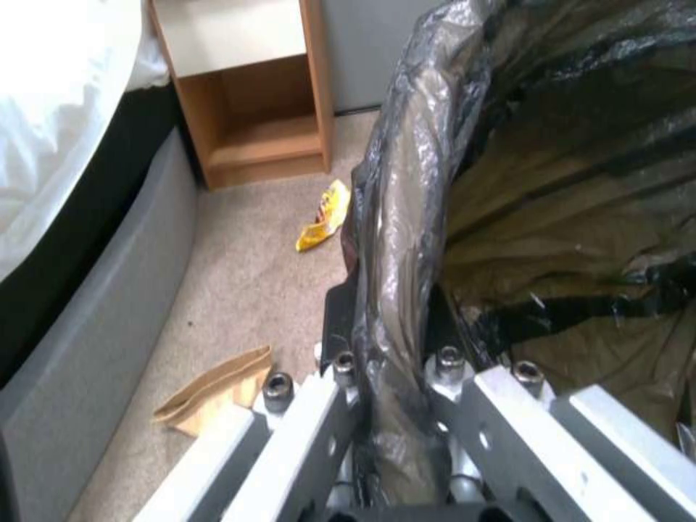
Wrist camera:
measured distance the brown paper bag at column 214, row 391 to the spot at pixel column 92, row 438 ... 20.1 centimeters.
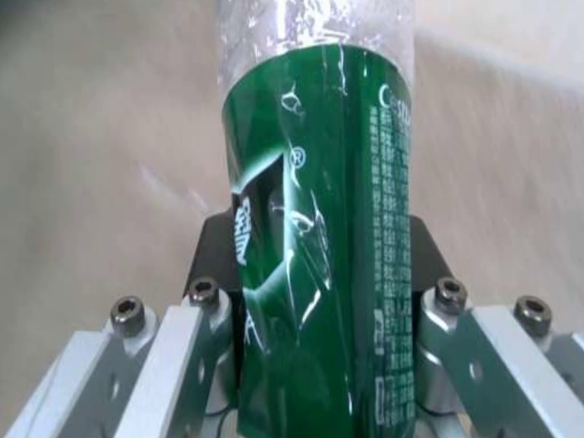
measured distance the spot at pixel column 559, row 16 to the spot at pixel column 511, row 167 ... 20.5 centimeters.
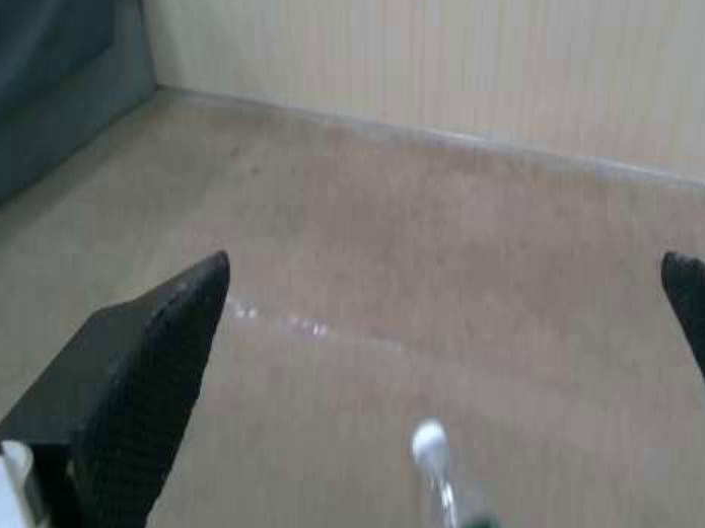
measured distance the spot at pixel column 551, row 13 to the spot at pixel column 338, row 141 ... 39.5 centimeters.
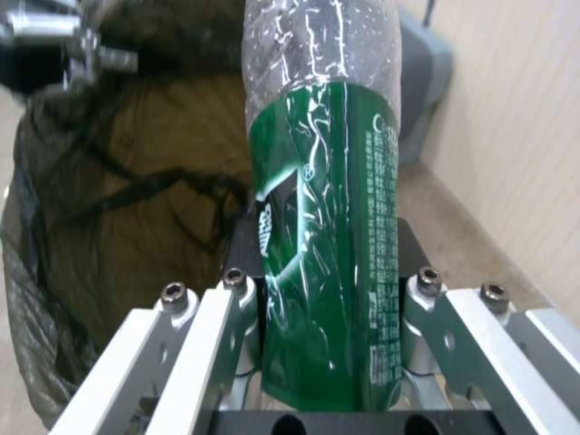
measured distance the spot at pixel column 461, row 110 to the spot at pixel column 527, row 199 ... 23.0 centimeters.
